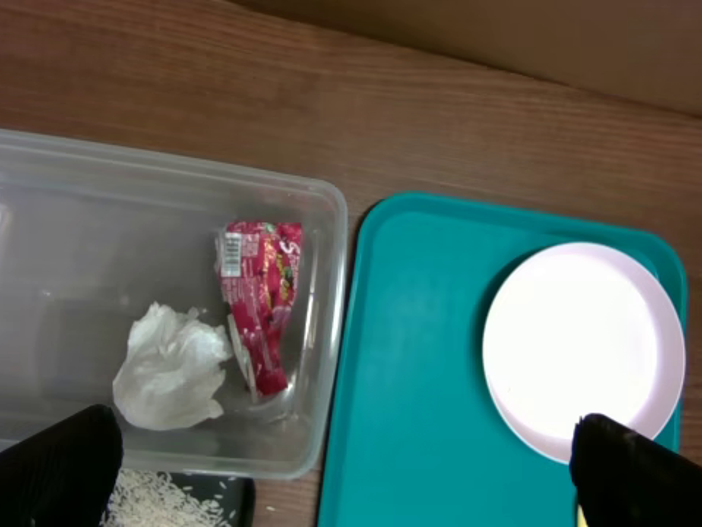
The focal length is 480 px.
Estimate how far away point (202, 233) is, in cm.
38.9
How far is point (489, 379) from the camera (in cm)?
39.8
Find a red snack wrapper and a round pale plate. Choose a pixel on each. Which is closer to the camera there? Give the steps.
Red snack wrapper: at (261, 246), depth ≈ 37.1 cm
Round pale plate: at (582, 331), depth ≈ 42.5 cm
Comparison: 37.1 < 42.5
Answer: red snack wrapper
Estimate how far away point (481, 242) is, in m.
0.424
